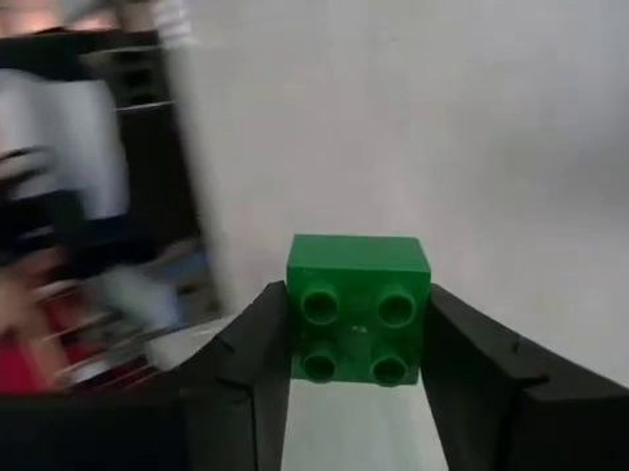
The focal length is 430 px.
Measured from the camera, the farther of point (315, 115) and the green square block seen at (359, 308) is point (315, 115).
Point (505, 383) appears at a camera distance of 6.4cm.
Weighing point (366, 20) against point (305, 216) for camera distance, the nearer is point (366, 20).
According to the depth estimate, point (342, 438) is 28.2cm from the camera.
